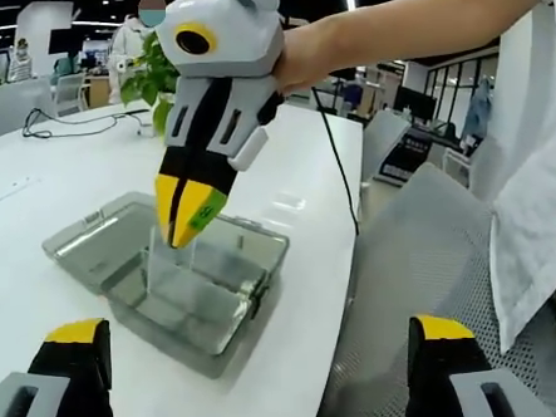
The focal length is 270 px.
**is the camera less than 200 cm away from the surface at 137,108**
yes

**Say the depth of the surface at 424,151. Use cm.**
266.1

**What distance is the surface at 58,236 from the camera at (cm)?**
22.2

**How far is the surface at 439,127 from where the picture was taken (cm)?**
276.2

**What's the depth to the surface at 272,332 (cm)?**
23.0

